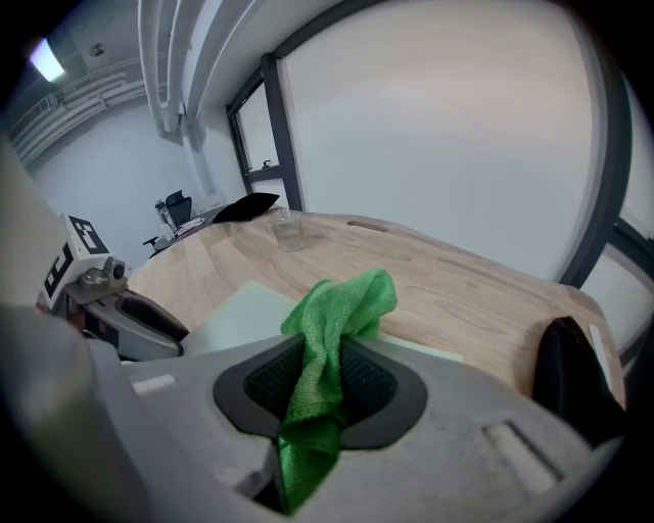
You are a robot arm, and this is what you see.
> Need to know how much deeper pixel [204, 248] is than pixel [222, 312]. [inches] Number only.
11.6
> Which has more distance from the camera: pixel [310, 205] or pixel [212, 229]?
pixel [310, 205]
> whats closer to the camera pixel [462, 202] or pixel [328, 377]
pixel [328, 377]
> Please report the distance between the lens and pixel [213, 338]. [inches] Number only.
5.0
> In the actual world, pixel [213, 338] is how far from pixel [212, 229] in inches? Number only.
26.2
> Find the distance between pixel [310, 205] and pixel [222, 312]. [inches] Number only.
43.5
